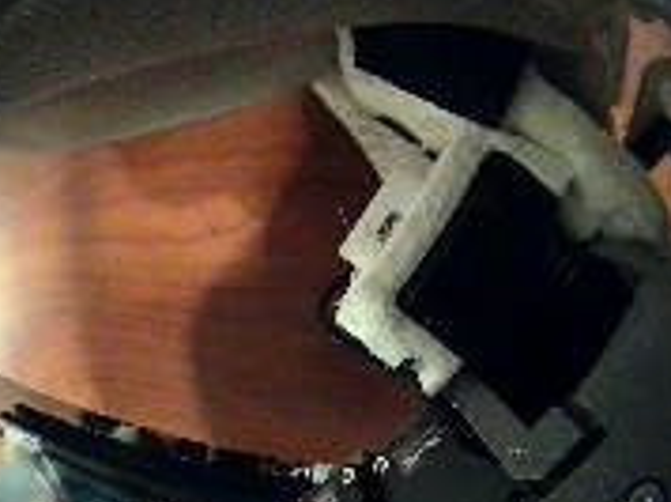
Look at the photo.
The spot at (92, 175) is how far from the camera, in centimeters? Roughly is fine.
10
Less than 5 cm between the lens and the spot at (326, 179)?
nope
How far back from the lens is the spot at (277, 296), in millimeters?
104
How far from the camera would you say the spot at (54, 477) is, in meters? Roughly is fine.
0.15
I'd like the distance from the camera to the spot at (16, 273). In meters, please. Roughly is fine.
0.10
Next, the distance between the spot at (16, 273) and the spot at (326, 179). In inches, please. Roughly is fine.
7
